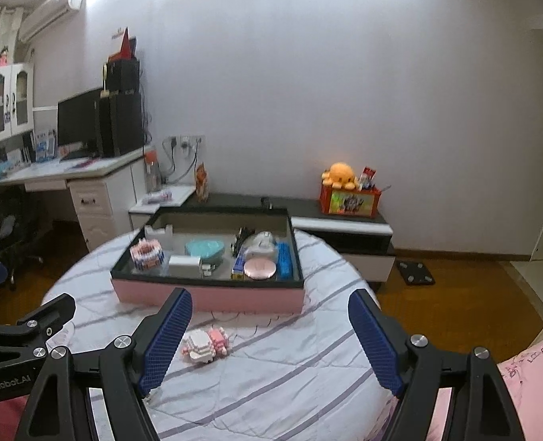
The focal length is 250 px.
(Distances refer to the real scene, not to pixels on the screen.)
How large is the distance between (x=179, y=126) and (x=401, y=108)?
1391mm

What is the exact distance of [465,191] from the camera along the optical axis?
4.740 ft

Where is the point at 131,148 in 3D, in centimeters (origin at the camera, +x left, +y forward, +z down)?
(83.8, 126.4, -44.0)

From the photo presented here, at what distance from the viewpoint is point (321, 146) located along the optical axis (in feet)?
4.657

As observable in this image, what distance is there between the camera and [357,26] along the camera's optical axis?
3.473 ft

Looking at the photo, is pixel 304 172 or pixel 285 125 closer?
pixel 285 125

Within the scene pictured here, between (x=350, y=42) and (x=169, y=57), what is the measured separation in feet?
3.594

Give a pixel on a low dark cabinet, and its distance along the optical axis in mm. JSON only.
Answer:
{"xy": [345, 227], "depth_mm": 1245}

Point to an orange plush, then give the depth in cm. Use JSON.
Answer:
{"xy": [339, 175], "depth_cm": 128.7}

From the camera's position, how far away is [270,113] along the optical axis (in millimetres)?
1350

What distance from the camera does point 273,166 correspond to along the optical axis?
4.881 ft

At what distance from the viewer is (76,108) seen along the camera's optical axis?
116.8 centimetres

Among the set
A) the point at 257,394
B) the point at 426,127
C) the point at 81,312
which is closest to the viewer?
the point at 257,394

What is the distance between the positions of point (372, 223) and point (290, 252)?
1.009 meters

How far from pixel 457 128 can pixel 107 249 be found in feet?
6.440

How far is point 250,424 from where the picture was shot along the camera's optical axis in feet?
0.592

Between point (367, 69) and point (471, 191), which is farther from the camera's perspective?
point (471, 191)

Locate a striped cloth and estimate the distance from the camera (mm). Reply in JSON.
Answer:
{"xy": [273, 390], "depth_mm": 220}

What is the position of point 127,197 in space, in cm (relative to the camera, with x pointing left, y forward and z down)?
(81.9, 123.3, -13.9)

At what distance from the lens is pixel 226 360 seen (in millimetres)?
254
